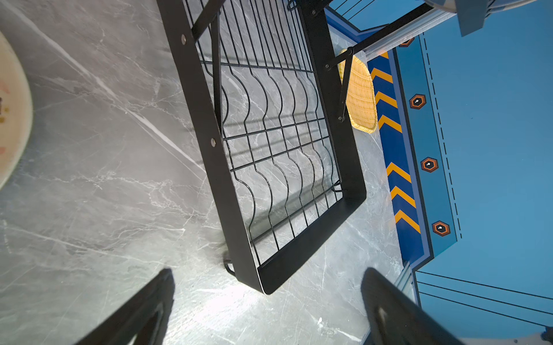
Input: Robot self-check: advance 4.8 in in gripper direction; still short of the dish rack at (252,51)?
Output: Yes
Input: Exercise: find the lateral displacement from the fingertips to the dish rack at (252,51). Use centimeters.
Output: 2.8 cm to the left
